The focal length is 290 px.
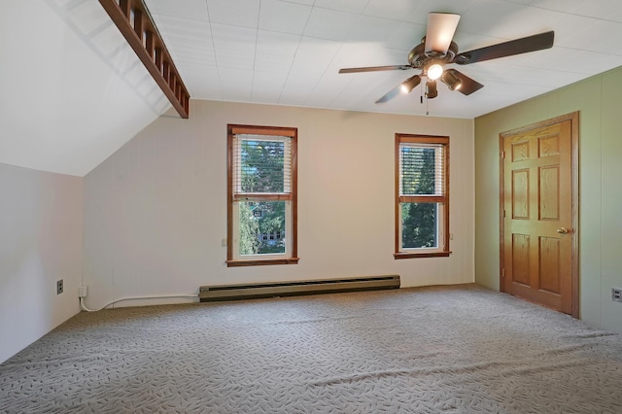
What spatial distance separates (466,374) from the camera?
1.97m

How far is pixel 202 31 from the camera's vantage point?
2076mm

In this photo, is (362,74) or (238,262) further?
(238,262)

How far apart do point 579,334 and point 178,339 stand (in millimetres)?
3508

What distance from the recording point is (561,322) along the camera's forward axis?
287 cm

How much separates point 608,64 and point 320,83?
2.57 metres

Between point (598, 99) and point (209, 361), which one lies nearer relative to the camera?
point (209, 361)

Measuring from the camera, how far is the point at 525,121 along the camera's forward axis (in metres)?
3.50

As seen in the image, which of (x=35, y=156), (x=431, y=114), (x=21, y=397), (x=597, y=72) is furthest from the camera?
(x=431, y=114)

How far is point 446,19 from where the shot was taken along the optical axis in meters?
1.71

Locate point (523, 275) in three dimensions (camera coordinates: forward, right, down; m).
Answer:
(3.56, 2.59, 0.84)

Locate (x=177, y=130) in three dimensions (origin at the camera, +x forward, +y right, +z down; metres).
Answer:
(3.36, -1.54, -0.88)

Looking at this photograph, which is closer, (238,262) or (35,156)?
(35,156)

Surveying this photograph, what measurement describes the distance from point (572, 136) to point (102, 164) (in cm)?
496

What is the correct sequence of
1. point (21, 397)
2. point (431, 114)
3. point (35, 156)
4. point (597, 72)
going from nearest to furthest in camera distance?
point (21, 397) → point (35, 156) → point (597, 72) → point (431, 114)

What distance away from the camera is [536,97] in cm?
336

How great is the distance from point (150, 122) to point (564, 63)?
4087mm

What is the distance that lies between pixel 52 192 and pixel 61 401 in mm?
1814

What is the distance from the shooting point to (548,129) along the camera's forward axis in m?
3.24

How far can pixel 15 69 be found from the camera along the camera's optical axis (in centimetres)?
153

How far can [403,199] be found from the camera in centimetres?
406

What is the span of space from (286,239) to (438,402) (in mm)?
2404

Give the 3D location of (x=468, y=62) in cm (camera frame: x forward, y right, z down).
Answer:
(205, 111, -101)
